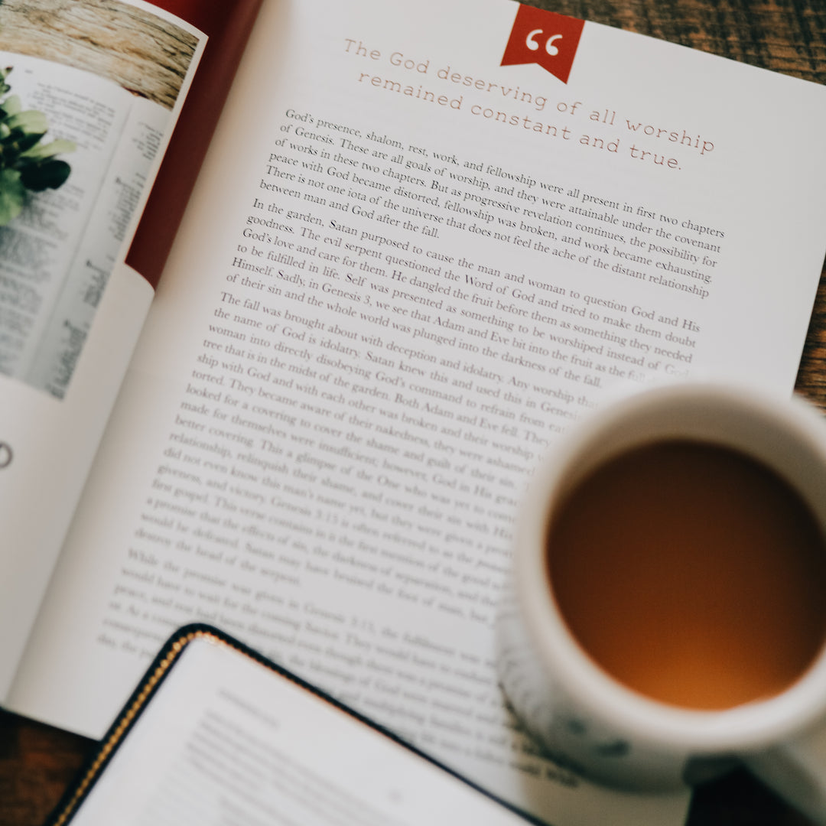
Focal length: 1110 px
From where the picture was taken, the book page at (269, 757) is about 13 inches away.
